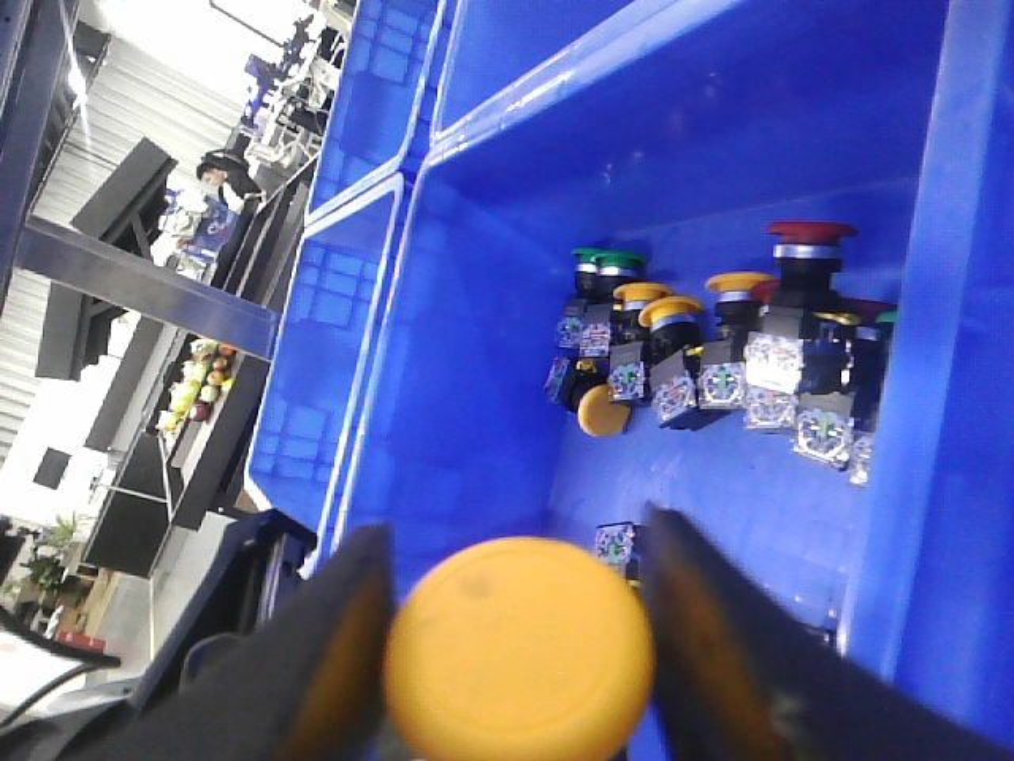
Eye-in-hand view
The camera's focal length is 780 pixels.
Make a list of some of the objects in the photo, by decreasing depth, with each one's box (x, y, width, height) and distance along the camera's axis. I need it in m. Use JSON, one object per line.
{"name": "blue plastic bin", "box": [307, 0, 148, 220], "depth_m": 0.984}
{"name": "blue plastic bin", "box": [247, 174, 163, 362], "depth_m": 0.972}
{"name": "blue plastic bin", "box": [328, 0, 686, 744], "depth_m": 0.373}

